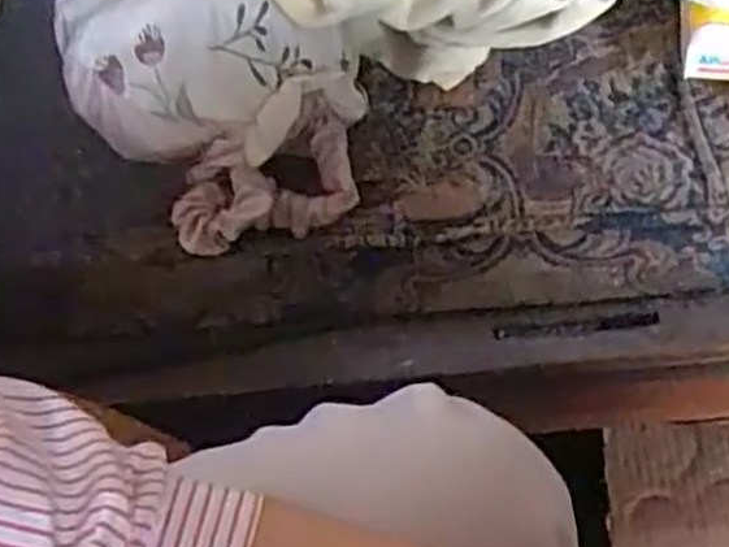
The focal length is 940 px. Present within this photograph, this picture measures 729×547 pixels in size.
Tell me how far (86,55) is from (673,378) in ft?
1.25

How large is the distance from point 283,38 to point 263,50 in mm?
13

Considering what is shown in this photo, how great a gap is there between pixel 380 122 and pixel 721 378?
0.851 ft

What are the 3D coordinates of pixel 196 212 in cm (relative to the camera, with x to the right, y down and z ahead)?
(-9.1, -3.5, 54.2)

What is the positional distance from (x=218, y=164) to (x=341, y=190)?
0.07m

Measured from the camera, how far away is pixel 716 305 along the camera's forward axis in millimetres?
541

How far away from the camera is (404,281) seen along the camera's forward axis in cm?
55.7

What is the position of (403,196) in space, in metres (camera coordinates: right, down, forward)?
(0.023, -0.045, 0.552)

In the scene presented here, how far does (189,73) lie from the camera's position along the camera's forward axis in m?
0.51

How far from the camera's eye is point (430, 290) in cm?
55.7

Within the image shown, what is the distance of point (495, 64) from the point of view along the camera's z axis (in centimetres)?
59.3

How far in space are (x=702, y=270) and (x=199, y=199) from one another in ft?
0.95

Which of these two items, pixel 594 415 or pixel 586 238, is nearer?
pixel 586 238

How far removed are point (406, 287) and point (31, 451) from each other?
0.910ft

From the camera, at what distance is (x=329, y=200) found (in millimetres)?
545

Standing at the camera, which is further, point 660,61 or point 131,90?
point 660,61

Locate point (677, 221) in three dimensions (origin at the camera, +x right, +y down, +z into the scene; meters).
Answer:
(0.179, -0.029, 0.522)

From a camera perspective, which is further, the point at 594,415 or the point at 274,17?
the point at 594,415

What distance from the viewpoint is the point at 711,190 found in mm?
522

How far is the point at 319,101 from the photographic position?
0.54 meters

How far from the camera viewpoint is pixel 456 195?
54.7 centimetres
